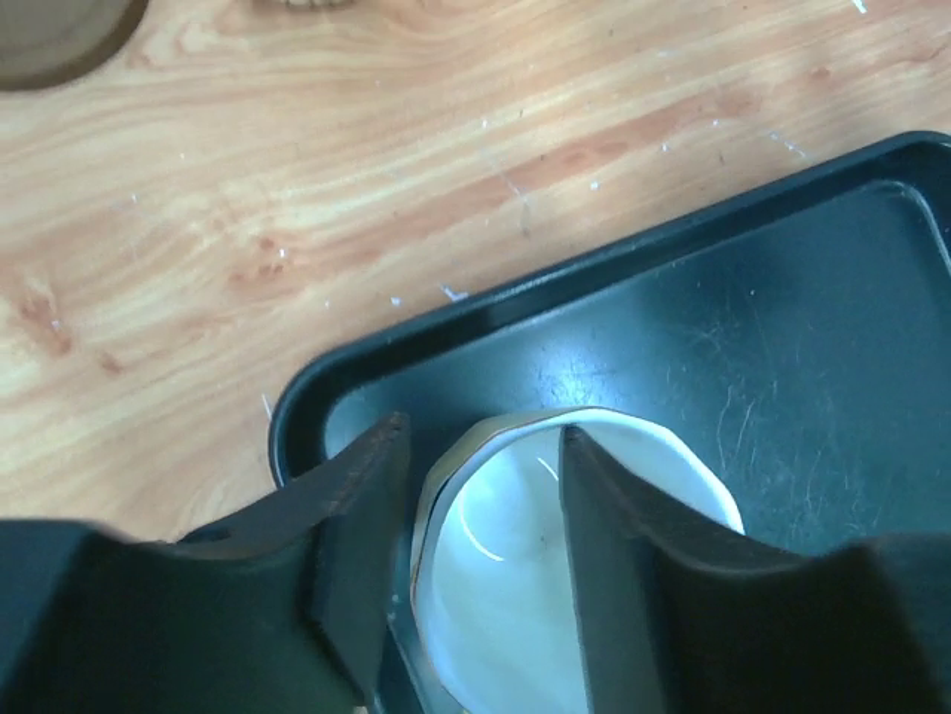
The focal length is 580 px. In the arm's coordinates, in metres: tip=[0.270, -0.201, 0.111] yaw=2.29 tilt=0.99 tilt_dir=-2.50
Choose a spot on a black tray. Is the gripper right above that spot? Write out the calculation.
Black tray: at (770, 326)
Going straight down, the gripper lands at: (456, 432)
Gap right in the picture ≈ 0.145 m
Gap up in the picture ≈ 0.052 m
Picture right, in the arm's axes = (cos(yaw), sin(yaw)) = (cos(2.29), sin(2.29)) = (-0.659, 0.752)
Picture up, in the arm's axes = (-sin(yaw), cos(yaw)) = (-0.752, -0.659)
Move = gap right × picture right + gap up × picture up = 0.145 × (-0.659, 0.752) + 0.052 × (-0.752, -0.659) = (-0.135, 0.075) m
New position = tip + move = (0.270, -0.201) + (-0.135, 0.075) = (0.135, -0.126) m
Length of the move = √((-0.135)² + 0.075²) = 0.154 m
Lined up (within 0.02 m)? 0.154 ≥ 0.02, so no
